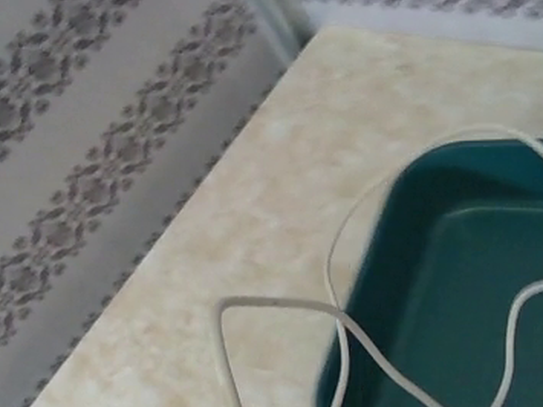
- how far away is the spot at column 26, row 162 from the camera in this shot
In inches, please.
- 23.1 inches
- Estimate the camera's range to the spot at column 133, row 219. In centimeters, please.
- 69.3 centimeters
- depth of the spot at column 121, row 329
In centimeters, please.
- 60.6 centimeters
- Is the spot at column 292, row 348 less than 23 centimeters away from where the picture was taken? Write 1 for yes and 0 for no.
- 0
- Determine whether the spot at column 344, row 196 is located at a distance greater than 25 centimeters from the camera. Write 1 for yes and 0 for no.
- 1
